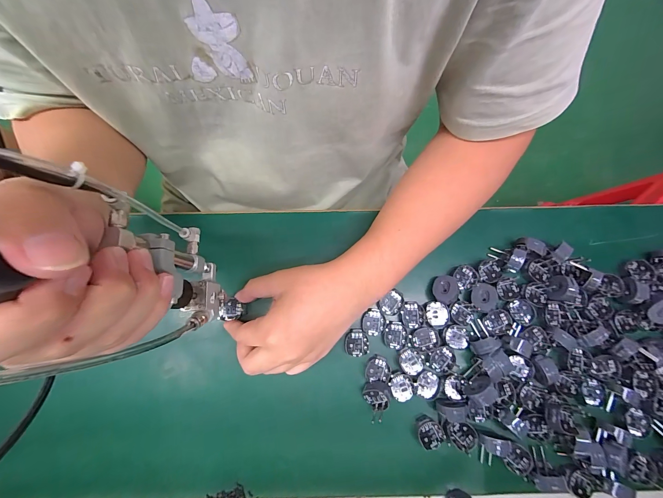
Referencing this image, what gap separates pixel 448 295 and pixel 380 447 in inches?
6.77

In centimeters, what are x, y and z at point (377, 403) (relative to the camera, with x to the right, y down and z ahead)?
(4.6, 15.4, 28.8)

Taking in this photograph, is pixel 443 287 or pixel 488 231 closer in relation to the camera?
pixel 443 287

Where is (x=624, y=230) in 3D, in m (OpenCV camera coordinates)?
(0.340, -0.022, 0.334)

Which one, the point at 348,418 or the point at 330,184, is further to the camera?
the point at 330,184

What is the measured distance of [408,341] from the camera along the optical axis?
0.306 m

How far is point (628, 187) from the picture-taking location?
754 mm

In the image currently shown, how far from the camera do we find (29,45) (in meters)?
0.201

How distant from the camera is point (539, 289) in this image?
316 millimetres

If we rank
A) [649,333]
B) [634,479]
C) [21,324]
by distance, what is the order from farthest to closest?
[649,333]
[634,479]
[21,324]

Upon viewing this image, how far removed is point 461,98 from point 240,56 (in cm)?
19.3

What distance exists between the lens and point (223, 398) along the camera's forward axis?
30.0 cm

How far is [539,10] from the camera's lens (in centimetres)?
18.8

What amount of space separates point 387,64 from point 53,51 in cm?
24.4

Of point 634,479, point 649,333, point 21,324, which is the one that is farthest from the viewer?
point 649,333

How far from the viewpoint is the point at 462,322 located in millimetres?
310

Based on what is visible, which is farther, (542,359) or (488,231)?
(488,231)

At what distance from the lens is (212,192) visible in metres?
0.381

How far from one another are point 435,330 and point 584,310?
0.160 m

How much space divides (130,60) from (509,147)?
351mm

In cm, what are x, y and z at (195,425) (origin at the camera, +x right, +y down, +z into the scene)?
(-14.2, 18.3, 30.0)

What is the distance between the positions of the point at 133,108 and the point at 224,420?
1.032 feet

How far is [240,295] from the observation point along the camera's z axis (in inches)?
12.08
